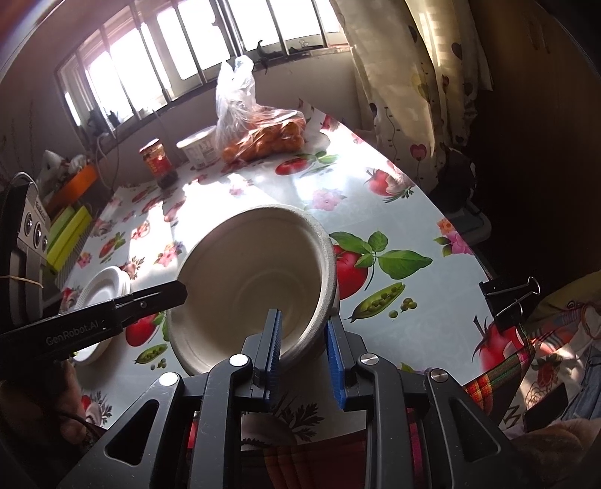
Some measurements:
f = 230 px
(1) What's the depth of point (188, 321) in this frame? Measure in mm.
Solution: 157 mm
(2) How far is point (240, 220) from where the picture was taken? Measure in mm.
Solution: 187 mm
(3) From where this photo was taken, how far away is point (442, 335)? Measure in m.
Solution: 0.149 m
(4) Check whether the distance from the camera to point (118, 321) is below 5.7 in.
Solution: yes
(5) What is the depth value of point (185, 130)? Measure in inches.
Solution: 25.3 in
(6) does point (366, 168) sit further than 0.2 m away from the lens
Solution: yes
